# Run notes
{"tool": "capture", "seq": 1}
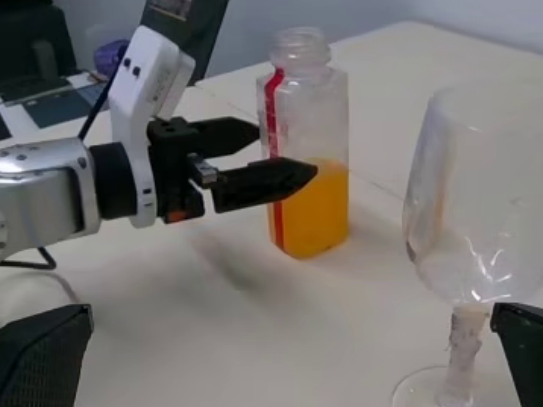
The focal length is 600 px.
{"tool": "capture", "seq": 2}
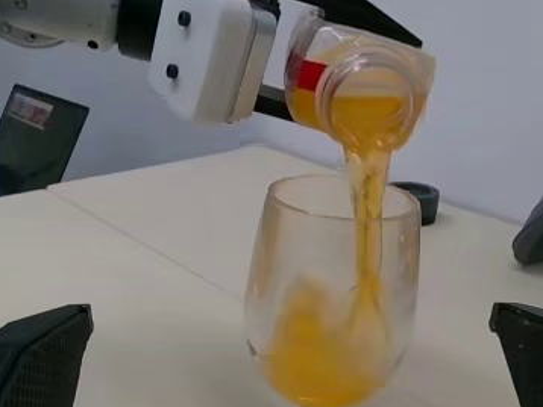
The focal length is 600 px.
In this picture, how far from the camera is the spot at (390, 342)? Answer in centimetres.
22.2 centimeters or so.

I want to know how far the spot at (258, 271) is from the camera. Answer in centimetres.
It's 22.5 centimeters away.

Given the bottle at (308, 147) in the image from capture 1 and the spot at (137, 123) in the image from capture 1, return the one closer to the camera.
Looks like the spot at (137, 123) in the image from capture 1.

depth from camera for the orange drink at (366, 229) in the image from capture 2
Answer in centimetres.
Somewhere near 20.6 centimeters.

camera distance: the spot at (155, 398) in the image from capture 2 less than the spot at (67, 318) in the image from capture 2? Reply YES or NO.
NO

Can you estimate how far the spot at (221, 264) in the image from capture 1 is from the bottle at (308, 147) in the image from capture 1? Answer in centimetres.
Somewhere around 10.4 centimeters.

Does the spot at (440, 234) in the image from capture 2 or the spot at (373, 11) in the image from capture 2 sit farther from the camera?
That would be the spot at (440, 234) in the image from capture 2.

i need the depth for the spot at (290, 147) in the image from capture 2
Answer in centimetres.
I'd estimate 85.2 centimeters.

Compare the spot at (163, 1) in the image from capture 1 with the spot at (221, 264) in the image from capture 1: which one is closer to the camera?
The spot at (221, 264) in the image from capture 1 is closer to the camera.

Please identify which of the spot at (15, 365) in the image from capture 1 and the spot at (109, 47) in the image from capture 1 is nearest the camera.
That would be the spot at (15, 365) in the image from capture 1.

